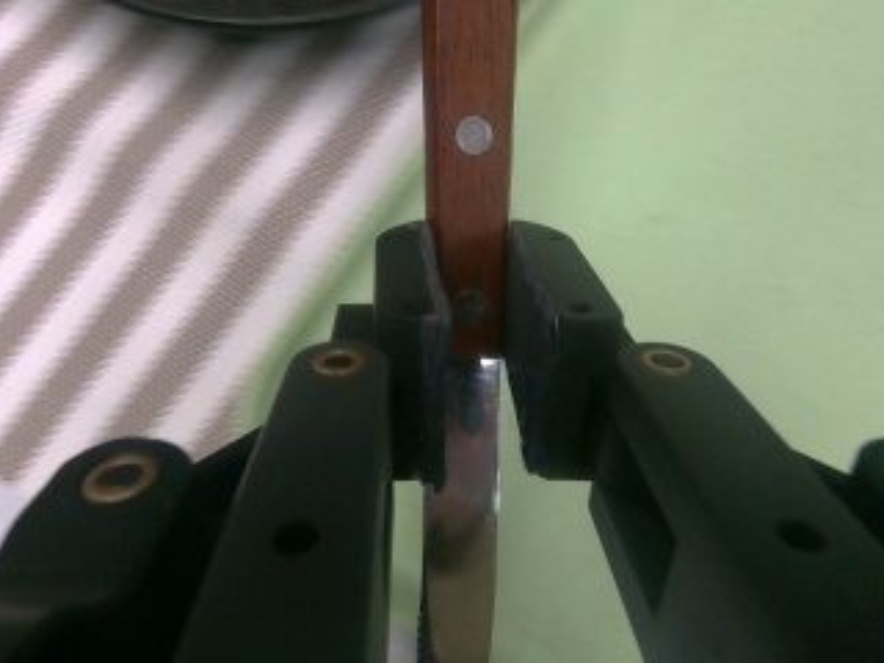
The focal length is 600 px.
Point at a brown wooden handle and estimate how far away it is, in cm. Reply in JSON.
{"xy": [479, 103], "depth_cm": 9.3}
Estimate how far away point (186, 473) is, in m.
0.064
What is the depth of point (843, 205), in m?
0.159
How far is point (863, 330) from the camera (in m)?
0.157
